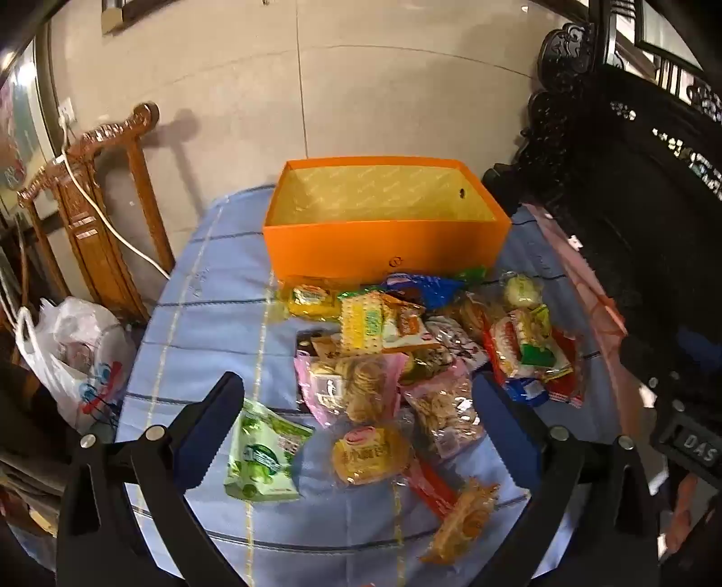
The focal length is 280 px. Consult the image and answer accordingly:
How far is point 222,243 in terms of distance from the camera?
47.4cm

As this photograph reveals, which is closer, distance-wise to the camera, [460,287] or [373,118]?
[460,287]

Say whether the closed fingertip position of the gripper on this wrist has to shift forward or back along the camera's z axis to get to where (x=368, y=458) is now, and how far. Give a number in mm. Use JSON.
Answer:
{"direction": "forward", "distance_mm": 93}

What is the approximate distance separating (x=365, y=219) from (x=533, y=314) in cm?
34.8

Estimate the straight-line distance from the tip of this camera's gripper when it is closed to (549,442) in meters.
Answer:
0.09

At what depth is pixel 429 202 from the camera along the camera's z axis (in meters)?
0.53

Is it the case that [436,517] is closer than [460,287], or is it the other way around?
[436,517]

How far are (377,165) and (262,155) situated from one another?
0.831ft

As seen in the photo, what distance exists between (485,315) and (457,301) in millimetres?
42

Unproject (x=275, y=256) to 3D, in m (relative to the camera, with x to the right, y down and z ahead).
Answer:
(-0.111, -0.057, 0.353)

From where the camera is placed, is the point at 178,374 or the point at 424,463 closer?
the point at 424,463

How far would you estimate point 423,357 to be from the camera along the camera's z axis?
11.97 inches

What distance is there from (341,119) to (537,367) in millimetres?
534

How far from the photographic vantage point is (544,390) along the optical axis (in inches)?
10.16

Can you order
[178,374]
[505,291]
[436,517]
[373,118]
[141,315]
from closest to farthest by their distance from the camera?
[436,517] → [178,374] → [505,291] → [373,118] → [141,315]

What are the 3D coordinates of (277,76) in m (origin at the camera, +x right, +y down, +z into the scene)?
(-0.154, -0.423, 0.382)

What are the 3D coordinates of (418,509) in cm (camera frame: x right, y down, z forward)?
(6.0, 21.2, 21.9)

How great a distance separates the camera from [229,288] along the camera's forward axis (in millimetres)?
405

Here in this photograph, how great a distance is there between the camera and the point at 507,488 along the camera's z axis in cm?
22.2

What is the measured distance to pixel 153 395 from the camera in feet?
0.94

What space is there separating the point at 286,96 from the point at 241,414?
539 millimetres

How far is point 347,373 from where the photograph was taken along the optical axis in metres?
0.26

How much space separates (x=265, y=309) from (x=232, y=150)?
1.261 feet

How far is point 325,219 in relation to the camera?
523 mm

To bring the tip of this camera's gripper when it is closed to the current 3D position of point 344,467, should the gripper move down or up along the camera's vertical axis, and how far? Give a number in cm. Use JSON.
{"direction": "down", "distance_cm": 12.1}

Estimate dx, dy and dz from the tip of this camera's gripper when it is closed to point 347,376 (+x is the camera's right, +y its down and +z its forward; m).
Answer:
(-0.011, 0.038, 0.127)

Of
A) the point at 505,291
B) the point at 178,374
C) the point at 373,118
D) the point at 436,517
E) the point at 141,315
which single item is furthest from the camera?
the point at 141,315
